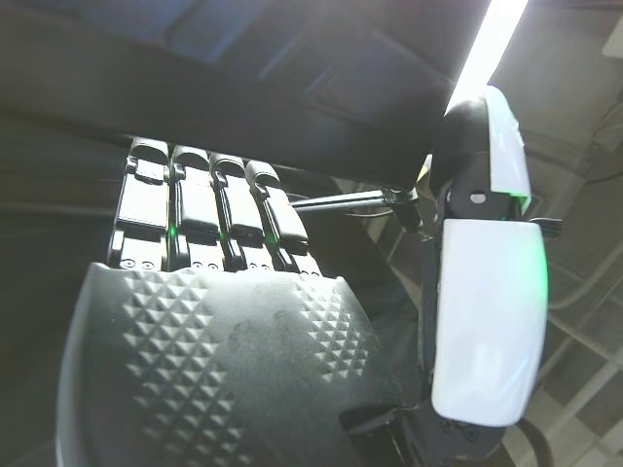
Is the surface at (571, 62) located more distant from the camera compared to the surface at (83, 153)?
Yes
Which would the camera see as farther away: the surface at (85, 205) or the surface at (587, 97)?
The surface at (587, 97)
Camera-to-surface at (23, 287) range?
0.471 m
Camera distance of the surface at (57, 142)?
0.603 m
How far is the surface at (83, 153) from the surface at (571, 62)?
2.088 m
